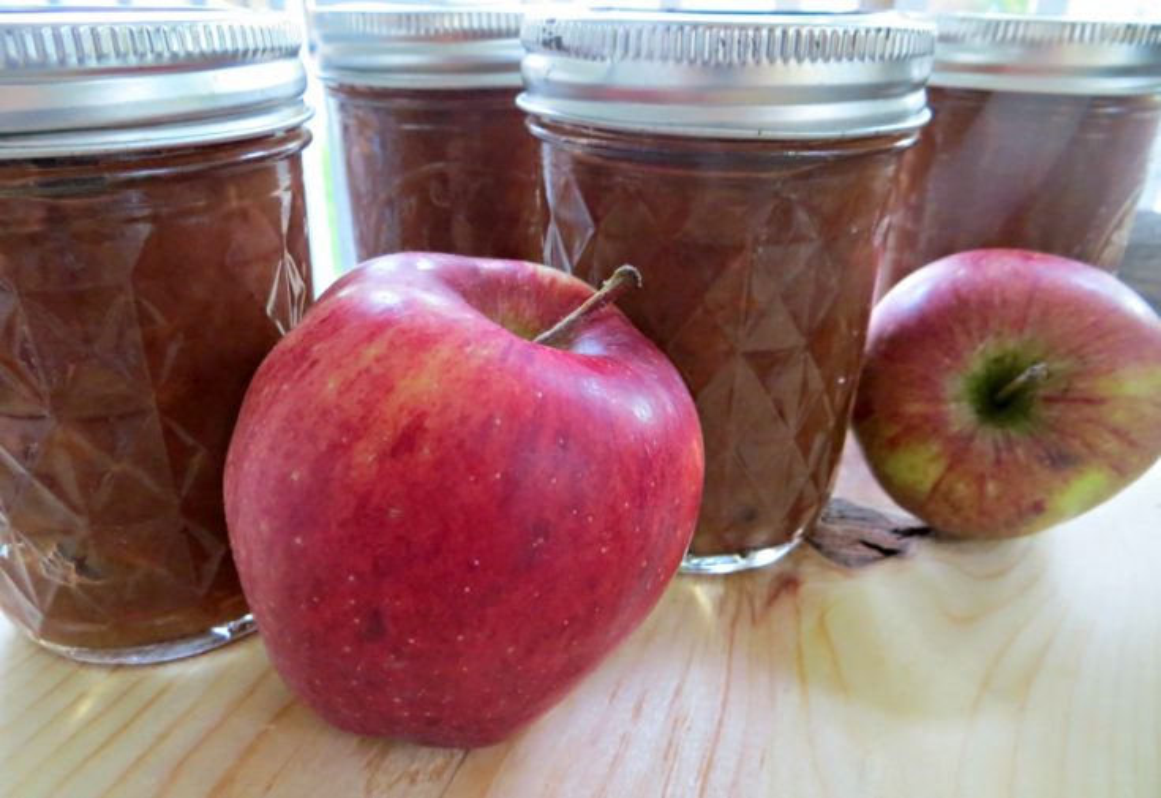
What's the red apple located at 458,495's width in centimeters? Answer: Width-wise, the red apple located at 458,495 comes in at 7.4 cm.
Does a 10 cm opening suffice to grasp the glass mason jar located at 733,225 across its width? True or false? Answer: true
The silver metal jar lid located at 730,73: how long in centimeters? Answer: Physically, the silver metal jar lid located at 730,73 is about 6.6 cm in length.
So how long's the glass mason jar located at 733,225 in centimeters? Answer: Tip to tip, the glass mason jar located at 733,225 measures about 9.4 cm.
